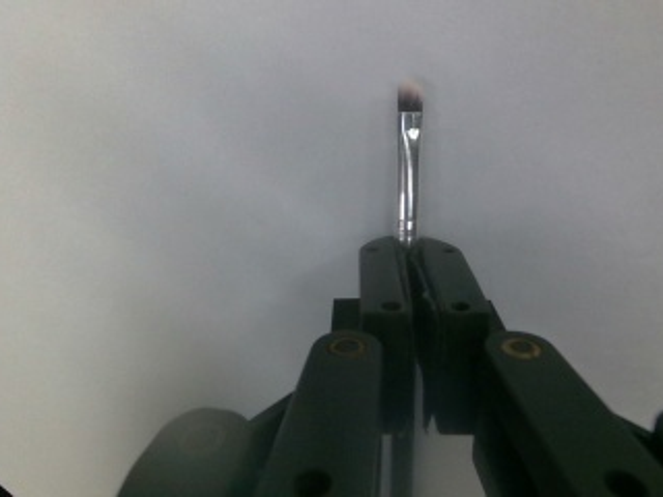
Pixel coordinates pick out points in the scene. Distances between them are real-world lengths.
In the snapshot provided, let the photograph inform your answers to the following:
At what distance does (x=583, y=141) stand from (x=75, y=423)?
0.154 meters

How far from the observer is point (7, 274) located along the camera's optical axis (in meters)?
0.126

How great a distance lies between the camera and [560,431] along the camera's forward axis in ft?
0.169

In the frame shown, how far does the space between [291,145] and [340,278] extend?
0.034 meters

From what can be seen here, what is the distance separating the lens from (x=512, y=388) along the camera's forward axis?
2.37 inches

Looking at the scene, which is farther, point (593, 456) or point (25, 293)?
point (25, 293)

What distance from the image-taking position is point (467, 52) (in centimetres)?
9.6

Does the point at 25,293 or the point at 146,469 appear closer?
the point at 146,469

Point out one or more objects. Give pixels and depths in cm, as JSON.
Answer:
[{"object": "slim makeup brush", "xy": [407, 177], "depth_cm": 10.4}]

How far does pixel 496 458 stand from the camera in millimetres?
67

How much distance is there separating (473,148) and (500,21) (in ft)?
0.088

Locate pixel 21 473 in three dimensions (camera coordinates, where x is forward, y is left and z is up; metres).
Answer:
(0.142, 0.093, -0.068)

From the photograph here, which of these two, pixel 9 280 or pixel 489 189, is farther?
pixel 9 280

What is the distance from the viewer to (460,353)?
0.073 metres

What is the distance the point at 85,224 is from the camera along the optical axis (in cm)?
11.9

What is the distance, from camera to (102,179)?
116 mm

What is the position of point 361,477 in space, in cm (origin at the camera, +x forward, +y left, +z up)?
(4.7, -0.3, -2.4)

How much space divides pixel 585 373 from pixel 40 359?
0.147 m
